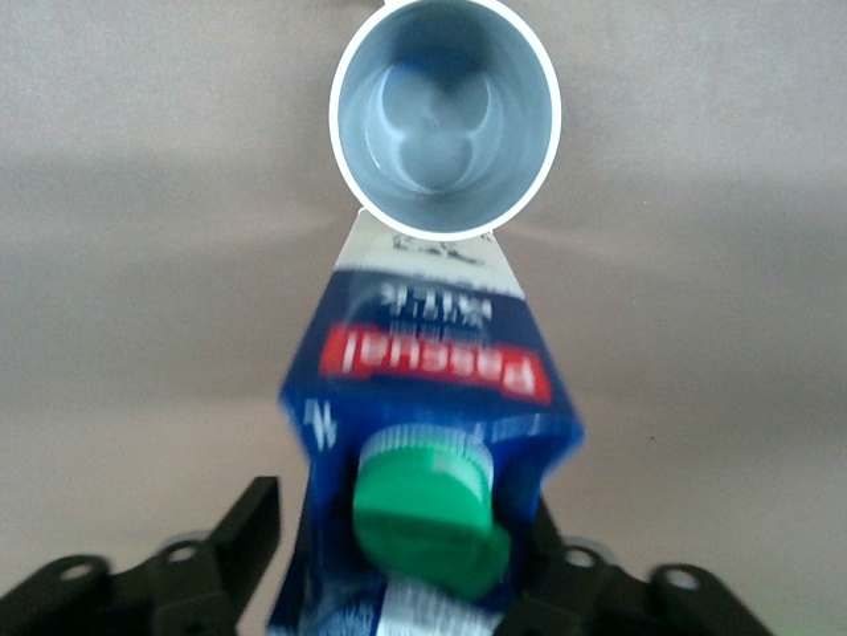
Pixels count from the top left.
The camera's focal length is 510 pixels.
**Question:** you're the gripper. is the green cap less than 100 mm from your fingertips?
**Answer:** Yes

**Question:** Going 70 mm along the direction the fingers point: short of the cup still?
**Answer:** Yes

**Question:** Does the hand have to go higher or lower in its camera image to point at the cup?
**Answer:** up

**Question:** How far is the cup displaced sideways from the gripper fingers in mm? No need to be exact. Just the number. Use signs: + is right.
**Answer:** +19

